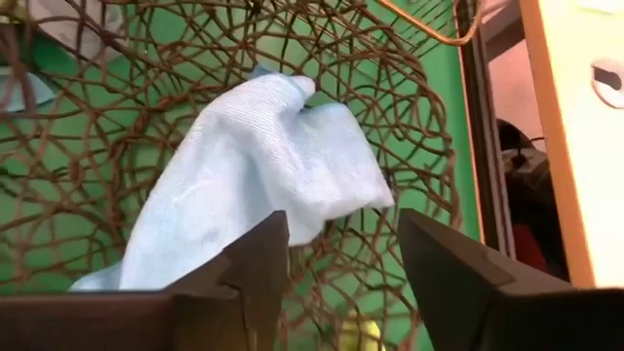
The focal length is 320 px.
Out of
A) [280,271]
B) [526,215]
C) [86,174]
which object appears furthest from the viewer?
[526,215]

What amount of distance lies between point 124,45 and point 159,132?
0.240 ft

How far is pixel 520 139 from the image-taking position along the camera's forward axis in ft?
2.804

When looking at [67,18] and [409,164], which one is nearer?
[67,18]

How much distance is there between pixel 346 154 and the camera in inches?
10.16

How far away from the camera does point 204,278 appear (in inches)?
2.47

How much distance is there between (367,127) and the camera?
29.6 centimetres

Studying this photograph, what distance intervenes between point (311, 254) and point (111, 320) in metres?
0.260

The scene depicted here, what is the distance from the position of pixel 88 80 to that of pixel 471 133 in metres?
0.387

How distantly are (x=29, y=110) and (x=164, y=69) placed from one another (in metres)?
0.100

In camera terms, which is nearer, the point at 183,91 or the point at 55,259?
the point at 55,259

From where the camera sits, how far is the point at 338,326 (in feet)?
0.785

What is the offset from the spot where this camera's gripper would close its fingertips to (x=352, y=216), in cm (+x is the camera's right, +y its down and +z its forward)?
(2.7, 2.0, 18.1)

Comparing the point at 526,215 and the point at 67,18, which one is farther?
the point at 526,215

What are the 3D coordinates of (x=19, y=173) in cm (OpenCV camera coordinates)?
(-18.8, -0.1, 20.2)

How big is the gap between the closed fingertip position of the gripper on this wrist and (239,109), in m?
0.151

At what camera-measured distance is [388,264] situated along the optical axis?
256 mm

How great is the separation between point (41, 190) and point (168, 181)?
0.275 ft

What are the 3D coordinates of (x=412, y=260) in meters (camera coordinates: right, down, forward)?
(0.030, 0.025, 0.093)

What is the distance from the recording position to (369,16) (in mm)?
235

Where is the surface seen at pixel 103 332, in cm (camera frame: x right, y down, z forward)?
(-2.4, 1.8, 3.6)

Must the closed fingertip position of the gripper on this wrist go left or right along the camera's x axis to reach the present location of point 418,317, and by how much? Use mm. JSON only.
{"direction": "right", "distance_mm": 58}

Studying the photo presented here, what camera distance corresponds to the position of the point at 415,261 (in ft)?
0.298

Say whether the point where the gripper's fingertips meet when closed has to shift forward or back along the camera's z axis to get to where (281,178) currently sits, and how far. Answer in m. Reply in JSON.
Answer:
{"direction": "forward", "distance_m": 0.123}

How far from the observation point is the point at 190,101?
289 millimetres

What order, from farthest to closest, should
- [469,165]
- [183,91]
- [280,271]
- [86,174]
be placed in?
[469,165], [183,91], [86,174], [280,271]

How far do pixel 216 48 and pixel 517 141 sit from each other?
34.22 inches
